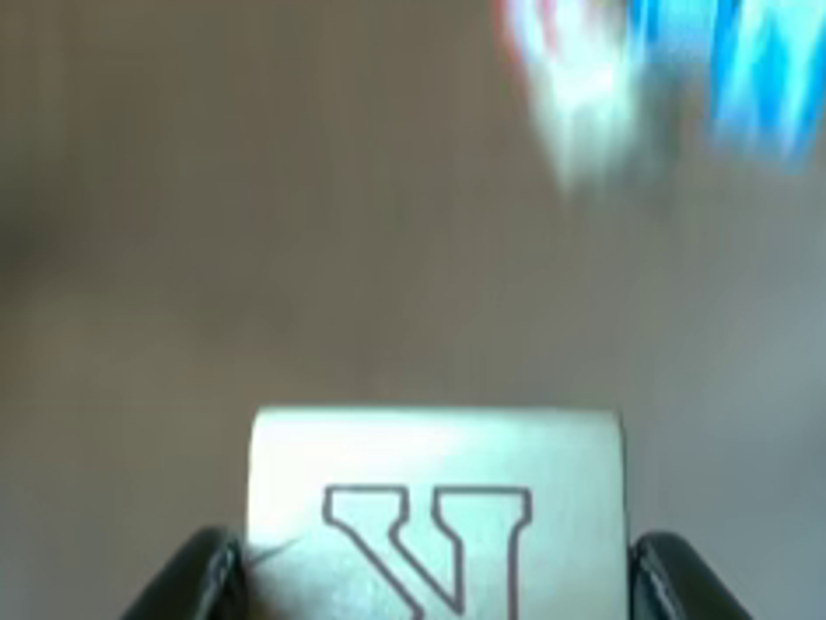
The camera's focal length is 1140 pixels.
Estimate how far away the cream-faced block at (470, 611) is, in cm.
8.6
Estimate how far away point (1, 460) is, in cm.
45.0
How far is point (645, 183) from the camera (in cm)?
35.2
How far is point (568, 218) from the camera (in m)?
0.36
